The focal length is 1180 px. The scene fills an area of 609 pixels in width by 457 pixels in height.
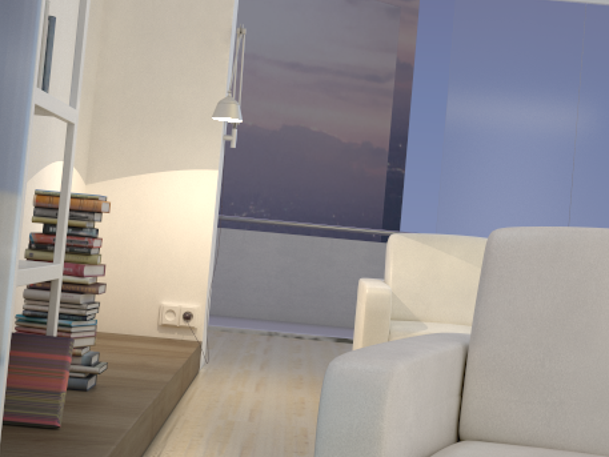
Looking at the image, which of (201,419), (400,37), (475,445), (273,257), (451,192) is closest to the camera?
(475,445)

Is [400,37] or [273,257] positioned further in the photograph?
[400,37]

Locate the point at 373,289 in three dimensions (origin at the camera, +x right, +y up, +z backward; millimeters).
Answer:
(340, -299, -5841)

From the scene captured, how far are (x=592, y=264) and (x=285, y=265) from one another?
24.7 ft

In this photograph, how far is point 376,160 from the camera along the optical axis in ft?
52.3

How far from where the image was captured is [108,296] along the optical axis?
20.9 ft

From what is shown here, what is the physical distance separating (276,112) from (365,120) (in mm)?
1538

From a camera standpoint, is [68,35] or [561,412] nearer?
[561,412]

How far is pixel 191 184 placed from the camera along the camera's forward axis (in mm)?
6372

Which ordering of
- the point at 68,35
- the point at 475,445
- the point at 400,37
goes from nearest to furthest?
1. the point at 475,445
2. the point at 68,35
3. the point at 400,37

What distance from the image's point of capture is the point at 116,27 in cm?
637

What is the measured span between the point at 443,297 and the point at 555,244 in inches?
147

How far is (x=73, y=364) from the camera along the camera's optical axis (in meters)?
4.23

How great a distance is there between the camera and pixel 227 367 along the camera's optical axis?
6.71 m

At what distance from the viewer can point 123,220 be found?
20.9ft

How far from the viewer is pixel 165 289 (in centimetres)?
637

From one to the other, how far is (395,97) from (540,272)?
46.7 feet

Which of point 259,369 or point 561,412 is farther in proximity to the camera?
point 259,369

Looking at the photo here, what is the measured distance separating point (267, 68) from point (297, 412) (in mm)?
9800

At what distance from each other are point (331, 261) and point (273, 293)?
0.56 metres

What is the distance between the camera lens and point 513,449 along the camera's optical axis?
2.44 m

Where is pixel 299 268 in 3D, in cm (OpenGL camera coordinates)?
(-5, -34, -1008)

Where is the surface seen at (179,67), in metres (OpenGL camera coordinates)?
(-0.68, 0.88, -6.38)
